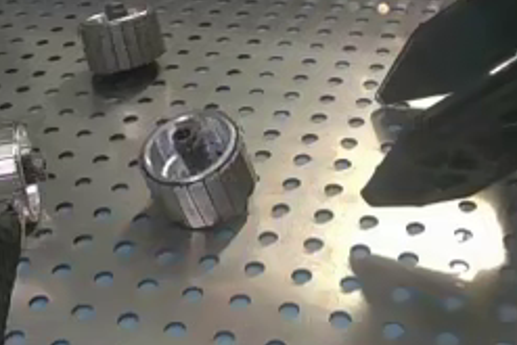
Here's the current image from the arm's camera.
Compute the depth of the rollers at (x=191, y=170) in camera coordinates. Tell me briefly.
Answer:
Estimated at 287mm.
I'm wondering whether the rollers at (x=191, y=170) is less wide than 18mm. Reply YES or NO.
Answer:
NO
